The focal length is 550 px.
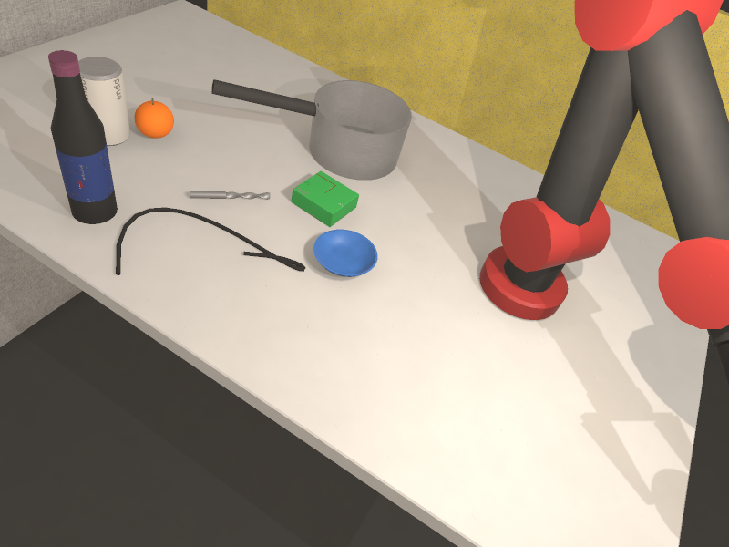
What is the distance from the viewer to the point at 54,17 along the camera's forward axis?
1.058m

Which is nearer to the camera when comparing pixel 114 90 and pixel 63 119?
pixel 63 119

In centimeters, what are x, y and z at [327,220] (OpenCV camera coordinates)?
(-5.7, -8.3, 85.8)

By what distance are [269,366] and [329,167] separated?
0.415 m

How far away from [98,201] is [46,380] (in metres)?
0.789

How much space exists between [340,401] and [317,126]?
1.598 ft

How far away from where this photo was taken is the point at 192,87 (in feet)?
3.473

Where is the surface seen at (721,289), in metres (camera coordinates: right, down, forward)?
(0.365, 0.016, 0.565)

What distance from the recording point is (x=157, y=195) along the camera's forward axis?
0.838 metres

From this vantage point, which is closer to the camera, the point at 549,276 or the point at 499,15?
the point at 549,276

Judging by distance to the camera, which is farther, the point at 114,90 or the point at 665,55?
the point at 114,90

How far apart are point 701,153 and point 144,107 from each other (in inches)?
30.96

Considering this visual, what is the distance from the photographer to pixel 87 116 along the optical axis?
67.2cm

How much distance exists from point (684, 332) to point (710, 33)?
0.493 m

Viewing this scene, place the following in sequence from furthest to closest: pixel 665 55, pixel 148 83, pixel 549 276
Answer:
pixel 148 83, pixel 549 276, pixel 665 55

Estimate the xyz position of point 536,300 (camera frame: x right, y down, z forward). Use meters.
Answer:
(0.247, 0.039, 0.794)

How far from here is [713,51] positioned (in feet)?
3.017

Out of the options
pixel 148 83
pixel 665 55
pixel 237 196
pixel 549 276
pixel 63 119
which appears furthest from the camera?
pixel 148 83

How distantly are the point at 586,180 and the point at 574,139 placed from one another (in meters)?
0.052

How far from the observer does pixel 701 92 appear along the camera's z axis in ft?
1.822

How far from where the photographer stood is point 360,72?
128.6cm

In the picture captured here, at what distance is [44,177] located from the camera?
81.8cm

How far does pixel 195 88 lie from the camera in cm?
105.6
